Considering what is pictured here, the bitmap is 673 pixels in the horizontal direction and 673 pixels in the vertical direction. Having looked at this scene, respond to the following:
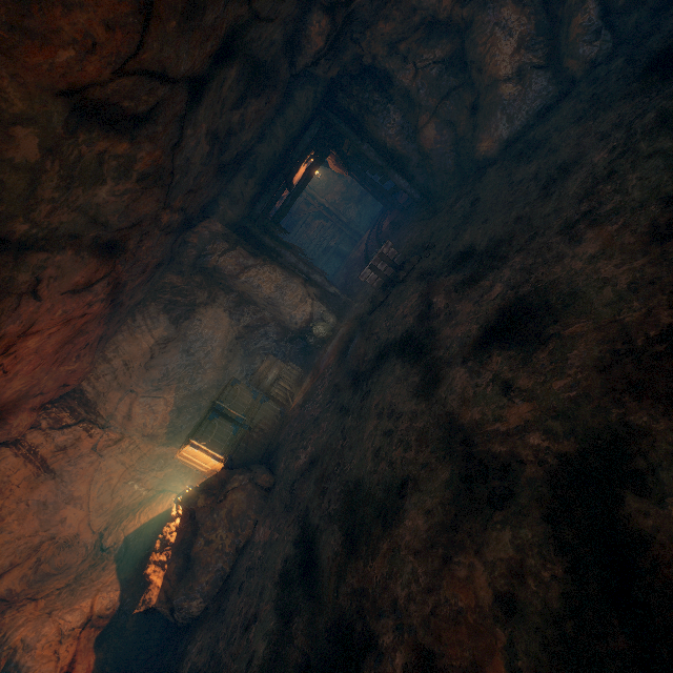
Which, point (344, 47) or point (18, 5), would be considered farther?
point (344, 47)

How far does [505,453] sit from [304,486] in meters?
3.83

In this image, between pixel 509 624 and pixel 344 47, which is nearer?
pixel 509 624

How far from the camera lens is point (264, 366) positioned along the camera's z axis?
397 inches

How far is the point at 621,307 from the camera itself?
2.76 meters

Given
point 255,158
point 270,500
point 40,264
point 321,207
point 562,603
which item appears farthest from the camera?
point 321,207

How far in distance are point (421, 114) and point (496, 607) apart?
34.5ft

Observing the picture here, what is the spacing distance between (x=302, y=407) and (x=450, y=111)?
841 cm

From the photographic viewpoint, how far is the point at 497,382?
11.4 feet

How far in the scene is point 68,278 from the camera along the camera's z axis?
17.4ft

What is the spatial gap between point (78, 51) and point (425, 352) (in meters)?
4.91

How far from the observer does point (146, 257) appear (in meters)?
7.16

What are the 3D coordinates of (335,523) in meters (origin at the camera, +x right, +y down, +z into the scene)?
(-0.01, 2.41, 4.34)

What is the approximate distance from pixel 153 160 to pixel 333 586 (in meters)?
5.95

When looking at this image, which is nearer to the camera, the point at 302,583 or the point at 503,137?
the point at 302,583

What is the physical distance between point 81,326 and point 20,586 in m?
5.78

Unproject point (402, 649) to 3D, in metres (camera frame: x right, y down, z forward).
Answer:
(0.49, 2.33, 2.51)

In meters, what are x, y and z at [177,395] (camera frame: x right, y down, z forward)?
(-5.01, 1.87, 10.59)

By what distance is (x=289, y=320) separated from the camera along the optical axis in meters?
11.1

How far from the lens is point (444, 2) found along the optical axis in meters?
7.17

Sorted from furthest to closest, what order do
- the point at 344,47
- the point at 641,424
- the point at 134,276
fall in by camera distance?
the point at 344,47 → the point at 134,276 → the point at 641,424

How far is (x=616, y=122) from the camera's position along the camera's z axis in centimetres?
452

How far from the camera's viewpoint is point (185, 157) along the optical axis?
588 cm
